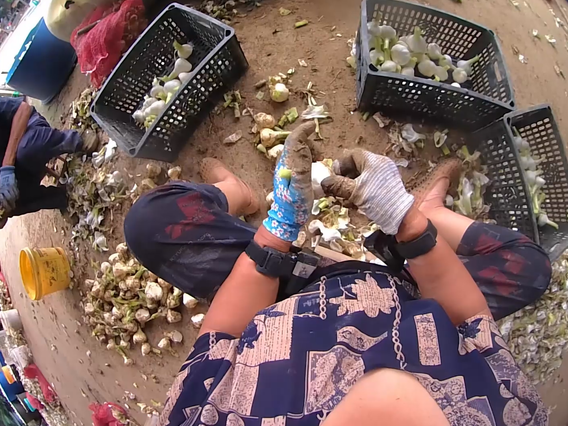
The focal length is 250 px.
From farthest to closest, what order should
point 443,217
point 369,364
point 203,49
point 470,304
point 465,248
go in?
1. point 203,49
2. point 443,217
3. point 465,248
4. point 470,304
5. point 369,364

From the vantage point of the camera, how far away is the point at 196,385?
0.595ft

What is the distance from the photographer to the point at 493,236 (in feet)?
1.284

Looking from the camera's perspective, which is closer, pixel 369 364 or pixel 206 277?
pixel 369 364

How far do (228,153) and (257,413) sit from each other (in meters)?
0.693

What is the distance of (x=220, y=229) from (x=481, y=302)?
40.9cm

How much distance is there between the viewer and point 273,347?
0.709ft

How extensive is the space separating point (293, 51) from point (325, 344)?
821 millimetres

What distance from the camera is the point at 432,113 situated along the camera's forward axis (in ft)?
1.920

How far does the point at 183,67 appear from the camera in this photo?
64.7 centimetres

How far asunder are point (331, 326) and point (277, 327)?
0.191 ft

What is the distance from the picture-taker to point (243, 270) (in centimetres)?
32.5

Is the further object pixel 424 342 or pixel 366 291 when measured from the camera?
pixel 366 291

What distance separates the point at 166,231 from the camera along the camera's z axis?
299 millimetres

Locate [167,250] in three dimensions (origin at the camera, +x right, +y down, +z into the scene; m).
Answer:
(-0.154, 0.049, 0.298)

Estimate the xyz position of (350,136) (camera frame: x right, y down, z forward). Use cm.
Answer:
(19.1, -22.3, 67.1)

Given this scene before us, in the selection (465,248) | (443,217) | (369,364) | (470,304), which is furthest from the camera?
(443,217)

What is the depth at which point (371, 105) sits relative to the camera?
63.6cm

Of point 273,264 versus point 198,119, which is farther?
point 198,119

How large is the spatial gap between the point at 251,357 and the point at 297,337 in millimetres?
52

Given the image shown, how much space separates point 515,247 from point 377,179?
386 millimetres

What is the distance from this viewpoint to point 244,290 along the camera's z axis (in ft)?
1.034

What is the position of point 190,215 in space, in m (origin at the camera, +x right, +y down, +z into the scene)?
(-0.133, 0.003, 0.330)
